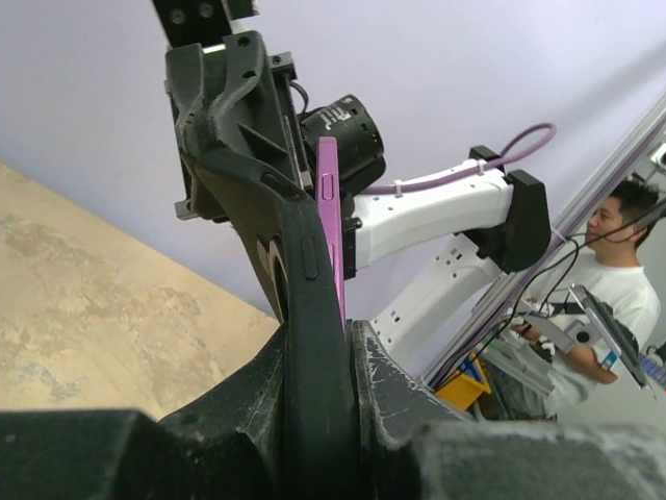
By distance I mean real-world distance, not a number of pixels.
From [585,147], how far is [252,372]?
83.2 cm

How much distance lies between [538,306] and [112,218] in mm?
824

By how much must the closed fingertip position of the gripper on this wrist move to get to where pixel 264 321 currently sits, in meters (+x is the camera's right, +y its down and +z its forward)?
(-0.119, 0.100, 0.649)

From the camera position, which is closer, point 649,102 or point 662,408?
point 649,102

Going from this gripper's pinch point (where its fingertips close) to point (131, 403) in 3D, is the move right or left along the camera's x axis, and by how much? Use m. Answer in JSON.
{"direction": "left", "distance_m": 0.217}

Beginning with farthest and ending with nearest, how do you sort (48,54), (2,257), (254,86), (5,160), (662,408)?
1. (662,408)
2. (5,160)
3. (48,54)
4. (2,257)
5. (254,86)

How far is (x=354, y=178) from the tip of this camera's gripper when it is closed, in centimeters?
23.6

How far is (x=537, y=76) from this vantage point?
71.5 centimetres

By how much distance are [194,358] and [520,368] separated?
1.155 meters

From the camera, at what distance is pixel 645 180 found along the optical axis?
2.498 ft

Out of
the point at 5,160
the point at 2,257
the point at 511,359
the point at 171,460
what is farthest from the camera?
the point at 511,359

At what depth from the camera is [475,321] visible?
85.4 cm

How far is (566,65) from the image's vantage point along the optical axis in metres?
0.709

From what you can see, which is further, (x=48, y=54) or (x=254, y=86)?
(x=48, y=54)

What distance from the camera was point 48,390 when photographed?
0.445 meters

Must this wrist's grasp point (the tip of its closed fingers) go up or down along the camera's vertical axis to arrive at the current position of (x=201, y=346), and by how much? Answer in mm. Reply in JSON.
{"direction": "down", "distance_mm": 110}

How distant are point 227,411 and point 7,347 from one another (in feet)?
1.616

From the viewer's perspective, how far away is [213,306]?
0.738m

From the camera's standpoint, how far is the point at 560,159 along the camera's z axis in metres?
0.765

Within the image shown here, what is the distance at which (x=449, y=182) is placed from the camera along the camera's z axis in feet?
1.448

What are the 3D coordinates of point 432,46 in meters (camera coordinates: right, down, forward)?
(0.156, -0.319, 0.696)

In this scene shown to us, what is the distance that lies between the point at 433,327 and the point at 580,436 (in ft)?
1.681

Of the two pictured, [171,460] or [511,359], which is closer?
[171,460]

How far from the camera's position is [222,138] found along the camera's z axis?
18.4 centimetres

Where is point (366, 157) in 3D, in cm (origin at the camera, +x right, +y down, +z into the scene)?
(2.7, -7.2, 35.0)

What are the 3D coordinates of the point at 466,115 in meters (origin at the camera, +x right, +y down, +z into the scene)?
(0.223, -0.224, 0.735)
